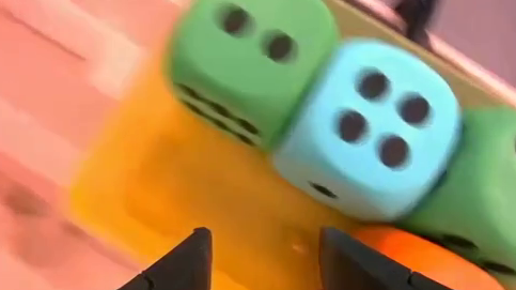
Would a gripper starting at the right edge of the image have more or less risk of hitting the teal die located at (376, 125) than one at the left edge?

more

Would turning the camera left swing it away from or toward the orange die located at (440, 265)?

away from

